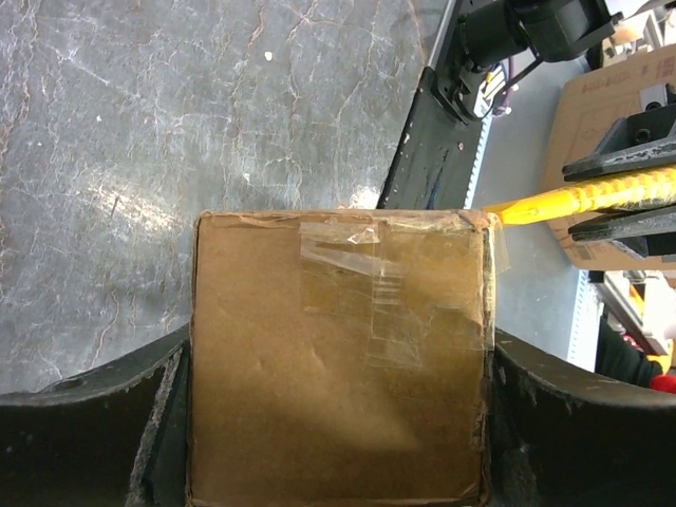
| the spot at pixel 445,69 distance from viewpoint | 454 millimeters |
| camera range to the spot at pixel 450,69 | 461 millimeters |
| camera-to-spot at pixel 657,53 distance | 587 millimeters |
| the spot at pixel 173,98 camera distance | 266 millimeters |
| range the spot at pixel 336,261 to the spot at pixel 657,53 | 728 millimeters |
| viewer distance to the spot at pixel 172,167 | 264 millimeters |
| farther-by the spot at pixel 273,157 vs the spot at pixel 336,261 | 219 millimeters |
